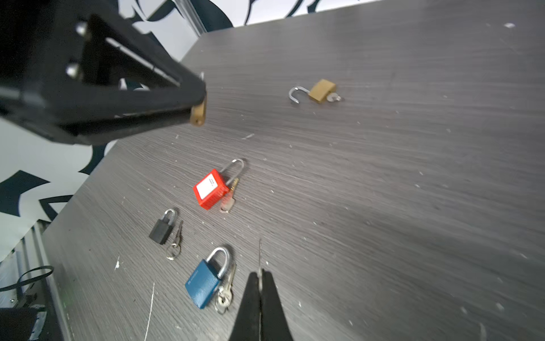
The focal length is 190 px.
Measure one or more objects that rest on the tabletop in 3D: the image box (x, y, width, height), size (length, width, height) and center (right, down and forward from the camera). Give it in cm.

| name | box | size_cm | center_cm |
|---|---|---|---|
| red padlock | [193, 159, 51, 51] | [8.3, 3.6, 2.1] | [-7.6, 1.6, 28.7] |

